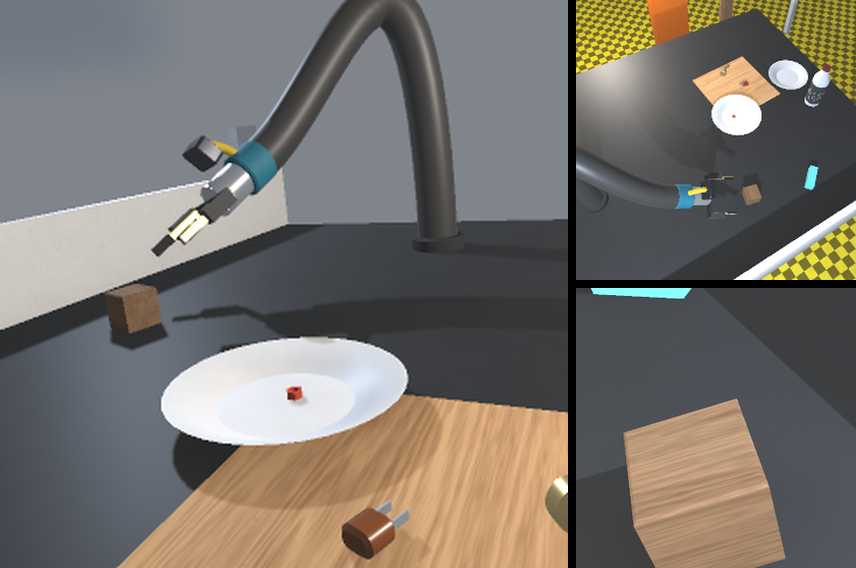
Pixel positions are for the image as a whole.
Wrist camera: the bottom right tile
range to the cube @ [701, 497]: 19.5 cm
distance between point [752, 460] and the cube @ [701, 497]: 2.4 cm
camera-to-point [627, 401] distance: 32.2 cm
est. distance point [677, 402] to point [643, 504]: 12.1 cm
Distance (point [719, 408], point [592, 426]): 11.3 cm
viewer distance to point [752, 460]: 20.2 cm
